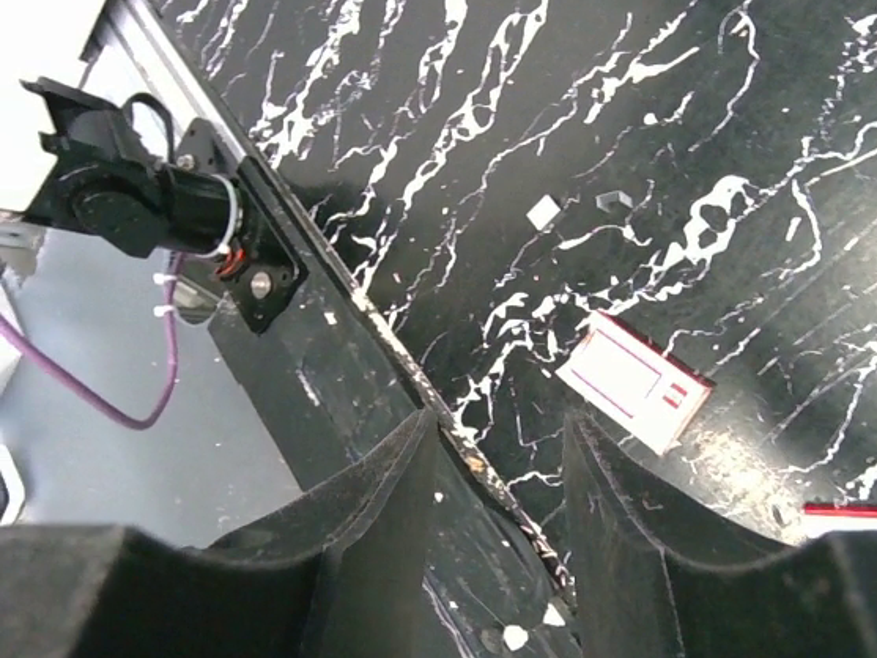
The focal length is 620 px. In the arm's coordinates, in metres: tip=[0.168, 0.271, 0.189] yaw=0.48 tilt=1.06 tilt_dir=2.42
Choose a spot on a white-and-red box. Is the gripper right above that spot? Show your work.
White-and-red box: pixel (652, 395)
Where the gripper would land: (689, 411)
Offset right in the image ≈ -0.017 m
Offset up in the image ≈ 0.008 m
Image right, in the arm's axes = (cos(yaw), sin(yaw)) = (cos(0.48), sin(0.48)) = (0.887, 0.462)
Image up, in the arm's axes = (-sin(yaw), cos(yaw)) = (-0.462, 0.887)
Move = offset right × image right + offset up × image up = -0.017 × (0.887, 0.462) + 0.008 × (-0.462, 0.887) = (-0.019, -0.001) m
New position = tip + move = (0.168, 0.271) + (-0.019, -0.001) = (0.149, 0.270) m
Length of the move = √((-0.019)² + (-0.001)²) = 0.019 m
Lined up (within 0.02 m)? 0.019 < 0.02, so yes
